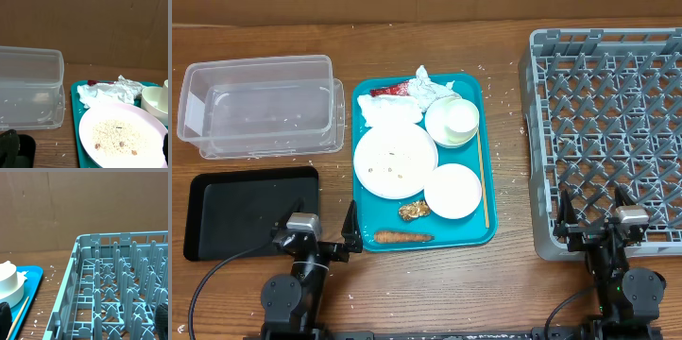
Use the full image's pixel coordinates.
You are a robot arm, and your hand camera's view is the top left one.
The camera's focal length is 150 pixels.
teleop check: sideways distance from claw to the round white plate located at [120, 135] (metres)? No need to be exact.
About 0.06 m right, I think.
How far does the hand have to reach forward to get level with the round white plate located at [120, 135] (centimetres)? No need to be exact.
About 16 cm along the axis.
